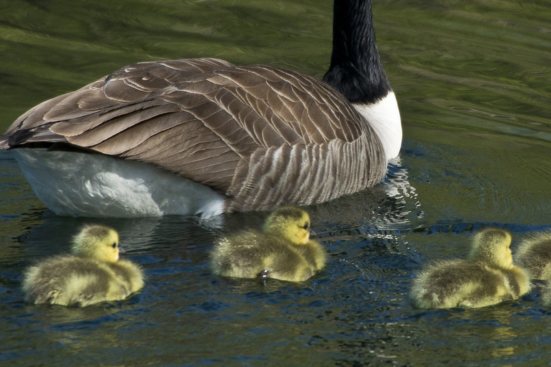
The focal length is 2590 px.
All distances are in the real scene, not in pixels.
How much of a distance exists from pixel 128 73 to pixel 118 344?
4.24m

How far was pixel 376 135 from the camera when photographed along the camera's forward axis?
716 inches

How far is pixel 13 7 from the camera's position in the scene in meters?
23.6

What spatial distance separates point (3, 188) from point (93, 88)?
159 cm

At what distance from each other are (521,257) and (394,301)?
1.43 metres

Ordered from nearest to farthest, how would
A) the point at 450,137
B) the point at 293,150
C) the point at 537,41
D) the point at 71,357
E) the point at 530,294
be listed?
the point at 71,357 < the point at 530,294 < the point at 293,150 < the point at 450,137 < the point at 537,41

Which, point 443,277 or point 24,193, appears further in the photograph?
point 24,193

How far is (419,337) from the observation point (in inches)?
497

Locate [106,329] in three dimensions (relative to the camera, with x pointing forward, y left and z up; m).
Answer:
(12.46, 0.81, -0.70)

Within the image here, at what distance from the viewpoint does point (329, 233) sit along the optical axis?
15900 mm

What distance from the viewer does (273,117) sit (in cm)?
1638

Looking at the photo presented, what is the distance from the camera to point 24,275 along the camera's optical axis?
13690 mm

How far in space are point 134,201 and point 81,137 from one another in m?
1.23

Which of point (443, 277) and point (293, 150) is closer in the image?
point (443, 277)

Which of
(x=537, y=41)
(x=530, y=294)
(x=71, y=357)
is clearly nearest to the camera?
(x=71, y=357)

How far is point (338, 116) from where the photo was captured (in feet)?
56.6

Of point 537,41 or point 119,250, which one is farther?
point 537,41

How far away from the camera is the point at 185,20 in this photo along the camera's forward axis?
77.6ft

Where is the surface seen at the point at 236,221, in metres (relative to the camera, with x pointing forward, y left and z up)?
(16.07, 0.24, -0.23)

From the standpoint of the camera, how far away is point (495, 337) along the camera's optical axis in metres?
12.7

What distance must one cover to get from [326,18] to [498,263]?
10.9m

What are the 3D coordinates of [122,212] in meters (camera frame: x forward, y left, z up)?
(15.74, 0.92, -0.18)

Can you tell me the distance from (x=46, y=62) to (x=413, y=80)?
3.19 m
